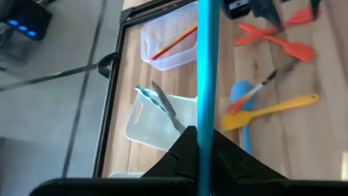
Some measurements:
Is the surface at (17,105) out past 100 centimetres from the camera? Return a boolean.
True

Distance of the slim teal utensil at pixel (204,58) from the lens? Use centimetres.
Roughly 7.2 centimetres from the viewpoint.

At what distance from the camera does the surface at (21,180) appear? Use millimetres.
That's 2145 millimetres.

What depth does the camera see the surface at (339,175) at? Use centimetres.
I'd say 35.7 centimetres.

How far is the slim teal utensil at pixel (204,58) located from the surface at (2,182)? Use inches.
Estimated: 121.1 inches.

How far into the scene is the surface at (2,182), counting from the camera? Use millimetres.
2283 millimetres or so.

